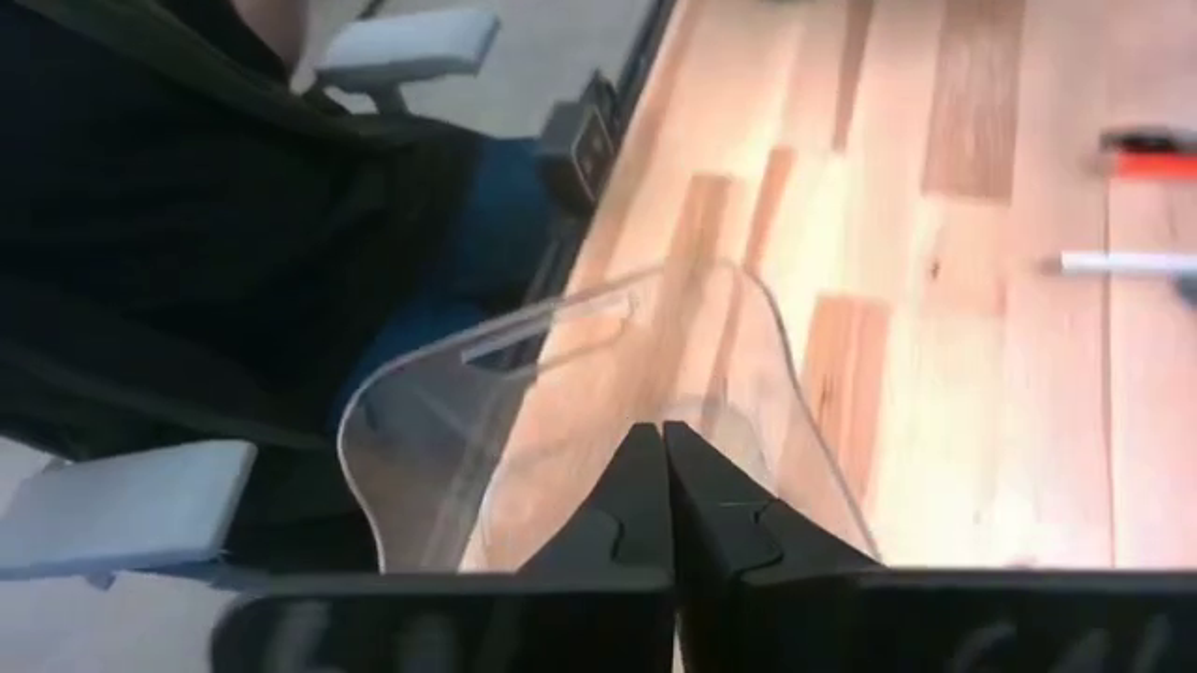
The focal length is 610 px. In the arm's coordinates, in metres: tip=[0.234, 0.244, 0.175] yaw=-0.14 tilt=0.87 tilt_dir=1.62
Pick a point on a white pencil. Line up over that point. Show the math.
White pencil: at (1169, 264)
Where the gripper would land: (716, 574)
Gap right in the picture ≈ 0.229 m
Gap up in the picture ≈ 0.134 m
Picture right, in the arm's axes = (cos(yaw), sin(yaw)) = (cos(-0.14), sin(-0.14)) = (0.990, -0.140)
Picture up, in the arm's axes = (-sin(yaw), cos(yaw)) = (0.140, 0.990)
Move = gap right × picture right + gap up × picture up = 0.229 × (0.990, -0.140) + 0.134 × (0.140, 0.990) = (0.245, 0.101) m
Goal = tip + move = (0.234, 0.244) + (0.245, 0.101) = (0.479, 0.345) m
Distance to move = √(0.245² + 0.101²) = 0.265 m
Lined up before moving (within 0.02 m)? 0.265 ≥ 0.02, so no
